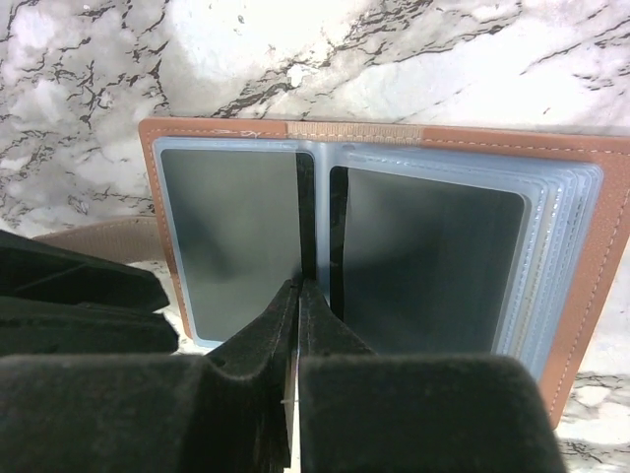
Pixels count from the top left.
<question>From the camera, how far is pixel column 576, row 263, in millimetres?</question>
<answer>107 millimetres.</answer>
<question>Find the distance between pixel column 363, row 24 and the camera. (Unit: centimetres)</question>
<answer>Depth: 10.9 centimetres.</answer>
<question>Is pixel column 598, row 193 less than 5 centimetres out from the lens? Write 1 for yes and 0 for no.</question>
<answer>0</answer>
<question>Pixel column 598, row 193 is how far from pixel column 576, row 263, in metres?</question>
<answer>That's roughly 0.020 metres.</answer>
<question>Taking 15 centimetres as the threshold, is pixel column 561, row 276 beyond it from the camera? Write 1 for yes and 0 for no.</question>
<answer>0</answer>
